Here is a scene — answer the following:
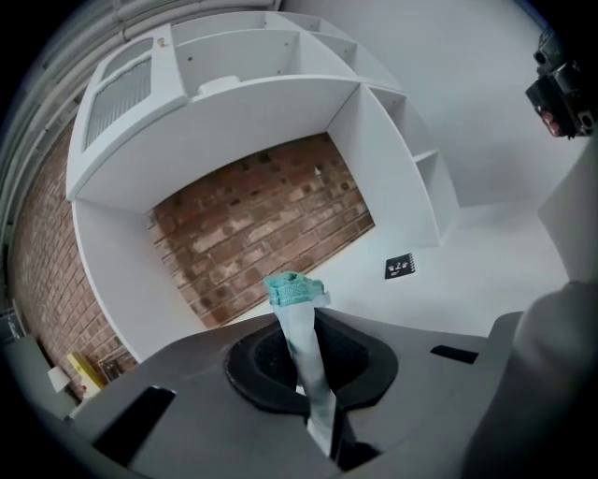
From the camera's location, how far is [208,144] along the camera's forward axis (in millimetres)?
253

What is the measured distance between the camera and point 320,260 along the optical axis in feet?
1.767

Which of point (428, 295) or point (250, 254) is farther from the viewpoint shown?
point (250, 254)

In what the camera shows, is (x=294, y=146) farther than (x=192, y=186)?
Yes

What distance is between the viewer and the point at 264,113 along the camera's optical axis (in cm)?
25.5

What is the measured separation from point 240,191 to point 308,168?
0.900 ft

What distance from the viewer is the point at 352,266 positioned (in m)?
0.461

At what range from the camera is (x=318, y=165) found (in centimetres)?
54.1

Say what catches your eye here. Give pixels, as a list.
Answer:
- pouch (294, 292)

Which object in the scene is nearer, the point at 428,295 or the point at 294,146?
the point at 428,295

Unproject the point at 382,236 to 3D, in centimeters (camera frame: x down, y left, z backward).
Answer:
(-0.9, -30.5, -50.6)

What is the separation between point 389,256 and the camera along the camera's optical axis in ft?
1.366

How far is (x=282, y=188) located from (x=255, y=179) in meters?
0.102

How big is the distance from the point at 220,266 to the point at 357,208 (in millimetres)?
589

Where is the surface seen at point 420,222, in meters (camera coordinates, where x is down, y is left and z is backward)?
(-0.048, -0.340, -0.341)

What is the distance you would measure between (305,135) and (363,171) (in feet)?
0.799

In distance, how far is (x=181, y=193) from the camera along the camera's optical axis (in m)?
0.377

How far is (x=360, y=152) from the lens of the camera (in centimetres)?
39.6
